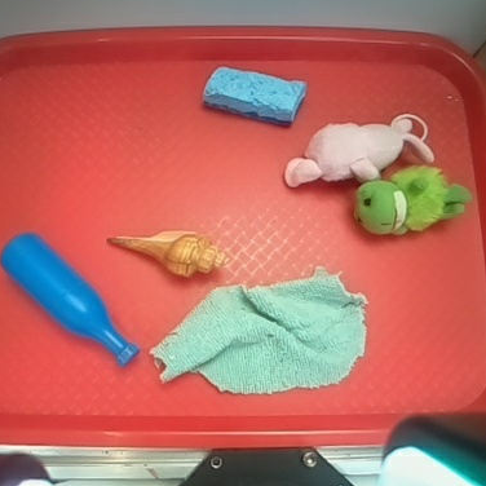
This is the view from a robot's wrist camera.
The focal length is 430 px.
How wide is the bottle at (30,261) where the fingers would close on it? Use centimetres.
3.0 centimetres
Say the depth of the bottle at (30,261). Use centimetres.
27.8 centimetres
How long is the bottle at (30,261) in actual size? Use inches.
4.5 inches
